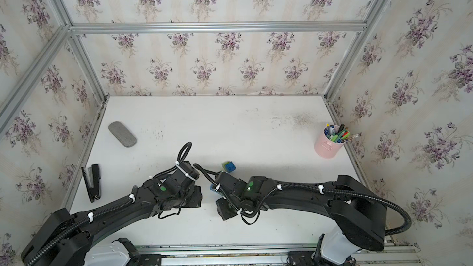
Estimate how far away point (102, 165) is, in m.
0.97
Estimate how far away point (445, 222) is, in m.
0.69
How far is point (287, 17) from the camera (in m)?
0.97
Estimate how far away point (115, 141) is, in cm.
103.9
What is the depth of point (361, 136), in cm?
103.6
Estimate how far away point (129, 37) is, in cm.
101.5
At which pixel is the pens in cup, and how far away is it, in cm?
(333, 132), 96.3 cm
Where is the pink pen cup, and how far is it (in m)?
(325, 147), 0.945 m
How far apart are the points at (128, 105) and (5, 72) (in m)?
0.57
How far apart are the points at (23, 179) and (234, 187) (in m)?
0.65
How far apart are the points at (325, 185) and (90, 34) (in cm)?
101.4
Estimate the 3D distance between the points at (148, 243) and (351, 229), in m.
0.62
